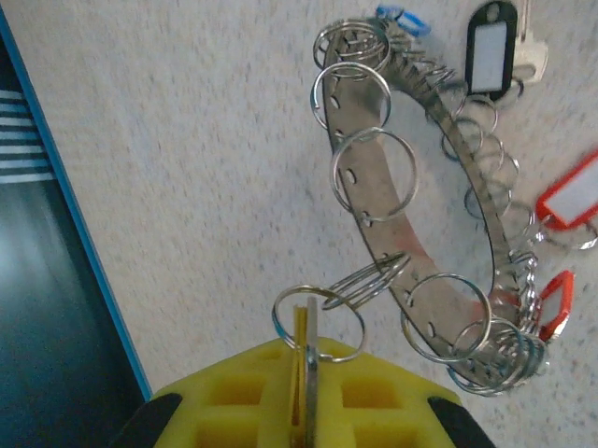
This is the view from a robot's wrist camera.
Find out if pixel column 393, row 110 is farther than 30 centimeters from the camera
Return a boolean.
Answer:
False
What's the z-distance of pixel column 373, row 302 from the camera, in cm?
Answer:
24.3 centimeters
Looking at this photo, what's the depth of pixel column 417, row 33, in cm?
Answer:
19.8 centimeters
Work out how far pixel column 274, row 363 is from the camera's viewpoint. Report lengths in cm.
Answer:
7.6 centimeters
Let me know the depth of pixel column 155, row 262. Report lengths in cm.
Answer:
35.7 centimeters
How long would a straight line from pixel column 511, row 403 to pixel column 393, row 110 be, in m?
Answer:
0.184 meters
